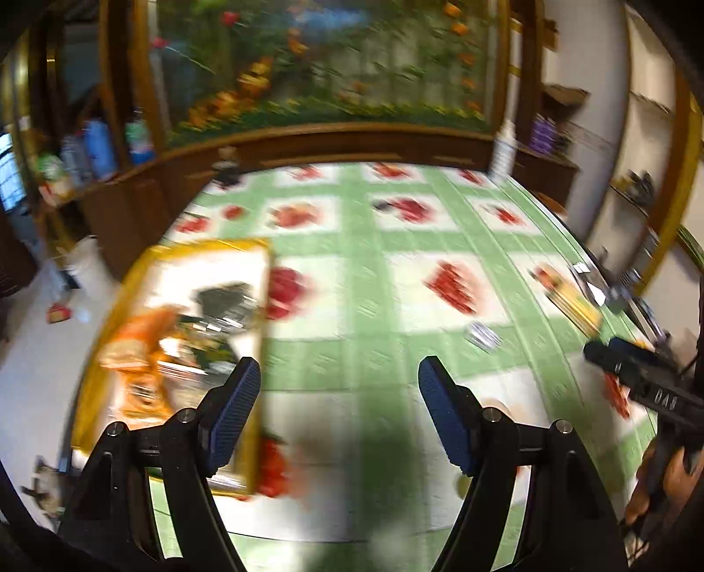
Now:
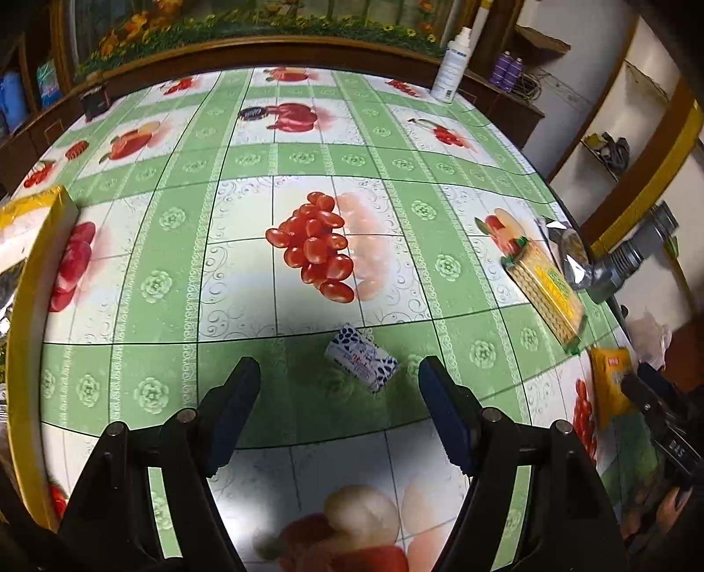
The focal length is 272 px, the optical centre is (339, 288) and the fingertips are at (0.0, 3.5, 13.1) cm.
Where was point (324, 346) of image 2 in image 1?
[465, 334]
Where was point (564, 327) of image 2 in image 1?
[588, 327]
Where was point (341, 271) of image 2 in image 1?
[466, 301]
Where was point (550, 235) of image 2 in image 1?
[578, 275]
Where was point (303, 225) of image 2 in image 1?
[441, 279]
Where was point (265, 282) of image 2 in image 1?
[430, 306]
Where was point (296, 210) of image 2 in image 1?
[434, 270]
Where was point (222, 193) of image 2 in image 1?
[389, 260]
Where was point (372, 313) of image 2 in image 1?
[484, 320]
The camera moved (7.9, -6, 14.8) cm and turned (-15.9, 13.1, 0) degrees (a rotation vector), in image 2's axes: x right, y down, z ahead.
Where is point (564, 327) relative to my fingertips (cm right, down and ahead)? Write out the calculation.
Same point in image 1: (588, 327)
Lens distortion: too large to triangulate
Estimated depth ≈ 16.5 cm
Right of the camera ≈ 18.6 cm
Down from the camera ≈ 3.2 cm
From the fingertips = (right, down, depth) - fingertips = (18.6, 3.2, 16.5) - (0.0, 3.5, 13.1) = (18.6, -0.3, 3.4) cm
Between the fingers? no
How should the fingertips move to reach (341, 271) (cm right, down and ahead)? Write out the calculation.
Same point in image 1: (466, 301)
Lens distortion: too large to triangulate
Estimated depth ≈ 17.0 cm
Right of the camera = (x - centre x) · depth / focal length = (341 - 339) · 17.0 / 272 = 0.1 cm
Down from the camera = (y - centre y) · depth / focal length = (271 - 288) · 17.0 / 272 = -1.1 cm
From the fingertips = (right, down, depth) - fingertips = (0.1, -1.1, 17.0) - (0.0, 3.5, 13.1) = (0.1, -4.6, 3.9) cm
Between the fingers? no
